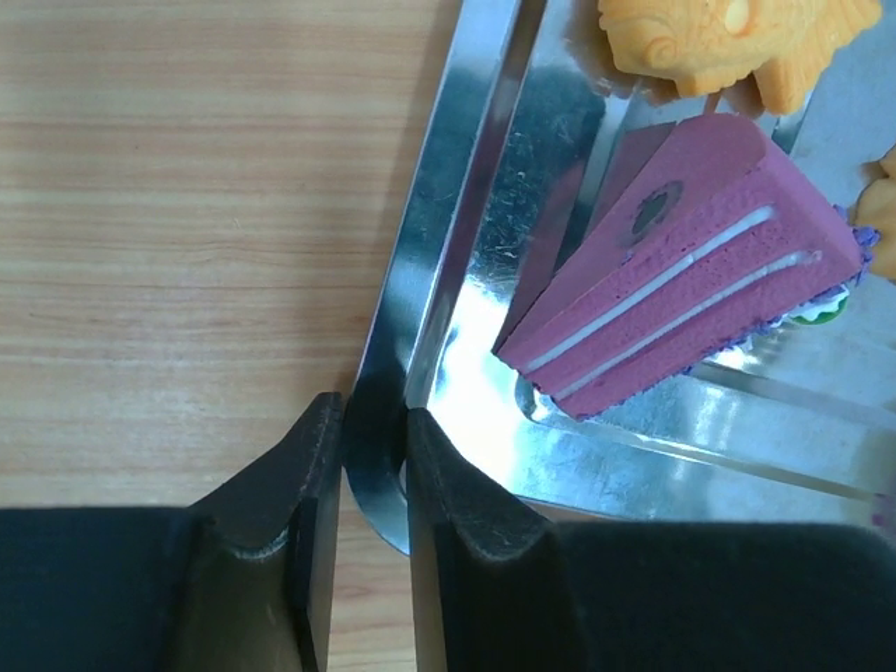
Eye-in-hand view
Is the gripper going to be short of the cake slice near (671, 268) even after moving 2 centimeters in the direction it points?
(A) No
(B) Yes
A
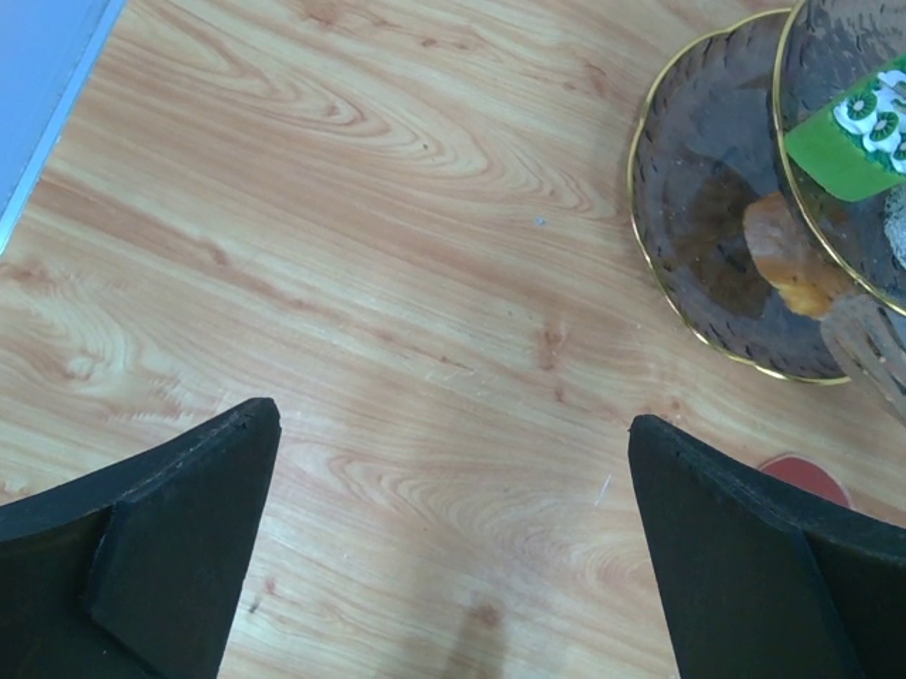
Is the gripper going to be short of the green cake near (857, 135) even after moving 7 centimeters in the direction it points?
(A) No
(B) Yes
B
